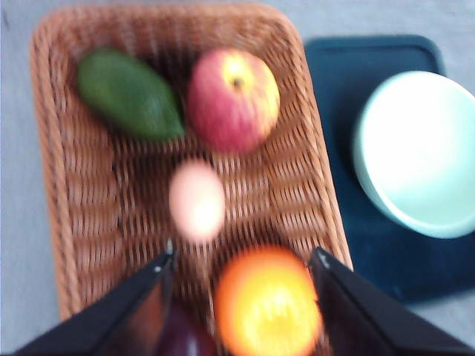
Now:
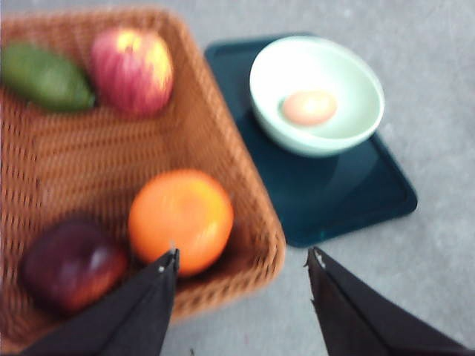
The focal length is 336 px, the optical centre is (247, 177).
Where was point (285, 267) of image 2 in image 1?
hidden
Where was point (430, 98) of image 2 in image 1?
out of view
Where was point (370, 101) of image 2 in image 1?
out of view
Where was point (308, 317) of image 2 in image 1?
out of view
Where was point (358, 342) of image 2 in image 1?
on the gripper
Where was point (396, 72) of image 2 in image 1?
out of view
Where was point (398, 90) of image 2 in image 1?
out of view
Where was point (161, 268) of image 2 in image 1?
on the gripper
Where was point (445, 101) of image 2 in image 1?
out of view
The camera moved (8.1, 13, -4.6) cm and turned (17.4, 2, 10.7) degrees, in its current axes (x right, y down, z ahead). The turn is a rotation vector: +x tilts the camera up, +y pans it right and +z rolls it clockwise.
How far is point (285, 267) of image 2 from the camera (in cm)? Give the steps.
Match in image 1: hidden, so can't triangulate
Estimated depth ≈ 30.4 cm
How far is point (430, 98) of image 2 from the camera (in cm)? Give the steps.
Match in image 1: out of view, so can't triangulate
Estimated depth ≈ 45.5 cm
